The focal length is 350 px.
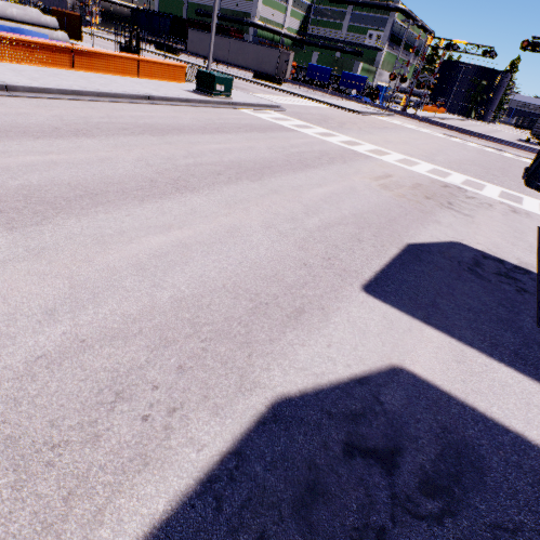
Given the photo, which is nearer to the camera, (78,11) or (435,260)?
(435,260)

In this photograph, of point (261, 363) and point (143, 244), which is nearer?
point (261, 363)

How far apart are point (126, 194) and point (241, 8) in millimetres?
63081

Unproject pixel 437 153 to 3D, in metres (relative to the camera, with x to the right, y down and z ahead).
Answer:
(9.71, -6.82, 19.53)

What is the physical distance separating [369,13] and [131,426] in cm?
7352

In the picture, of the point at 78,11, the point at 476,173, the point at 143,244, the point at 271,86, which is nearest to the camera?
the point at 143,244

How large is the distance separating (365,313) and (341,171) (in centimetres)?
744

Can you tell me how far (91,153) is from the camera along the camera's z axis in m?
7.59

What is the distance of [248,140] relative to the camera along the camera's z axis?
39.3ft

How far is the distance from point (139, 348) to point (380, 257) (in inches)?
173

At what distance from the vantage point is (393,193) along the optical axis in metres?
10.0

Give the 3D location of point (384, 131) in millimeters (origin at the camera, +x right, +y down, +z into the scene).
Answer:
(7908, -9610, 23231)

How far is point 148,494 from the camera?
238 centimetres

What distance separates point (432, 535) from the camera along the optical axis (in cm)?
252

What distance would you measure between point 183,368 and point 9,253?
2.67 metres

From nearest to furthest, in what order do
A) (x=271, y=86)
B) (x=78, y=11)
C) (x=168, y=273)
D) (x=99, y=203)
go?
(x=168, y=273)
(x=99, y=203)
(x=271, y=86)
(x=78, y=11)

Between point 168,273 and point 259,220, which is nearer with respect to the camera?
point 168,273

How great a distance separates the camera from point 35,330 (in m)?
3.29

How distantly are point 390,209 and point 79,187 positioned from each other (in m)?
6.89

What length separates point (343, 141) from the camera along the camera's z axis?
52.9 feet

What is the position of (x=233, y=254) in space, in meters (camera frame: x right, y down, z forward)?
(-0.55, -0.24, 5.18)

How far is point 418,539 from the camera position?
248cm

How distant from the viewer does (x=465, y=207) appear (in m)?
10.4
